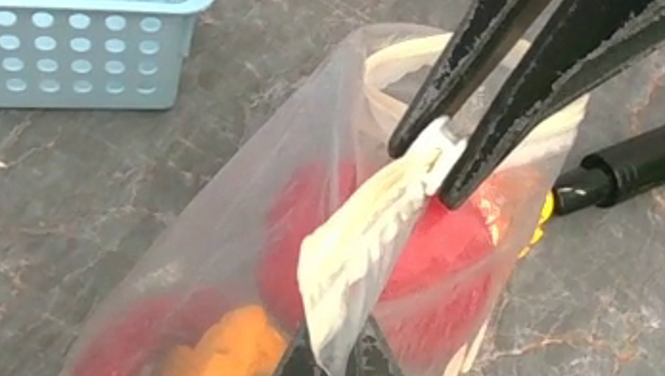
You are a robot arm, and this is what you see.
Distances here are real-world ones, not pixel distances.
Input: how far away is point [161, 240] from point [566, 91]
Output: 252 mm
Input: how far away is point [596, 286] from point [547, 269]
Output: 29 mm
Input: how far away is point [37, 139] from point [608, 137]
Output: 321 mm
